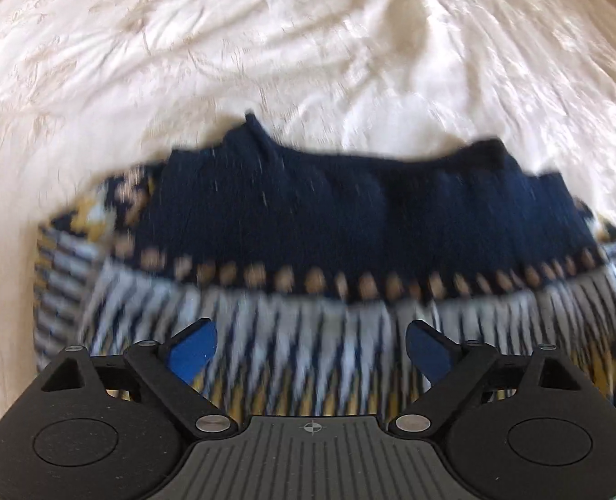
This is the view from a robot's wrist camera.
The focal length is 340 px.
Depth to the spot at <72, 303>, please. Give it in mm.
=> 149 mm
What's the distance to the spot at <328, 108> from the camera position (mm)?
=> 217 mm
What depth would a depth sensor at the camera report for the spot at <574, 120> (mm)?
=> 246 mm
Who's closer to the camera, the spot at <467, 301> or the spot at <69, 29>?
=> the spot at <467, 301>
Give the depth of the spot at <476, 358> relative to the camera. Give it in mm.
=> 79 mm
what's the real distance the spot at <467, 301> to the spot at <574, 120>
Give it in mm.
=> 258 mm
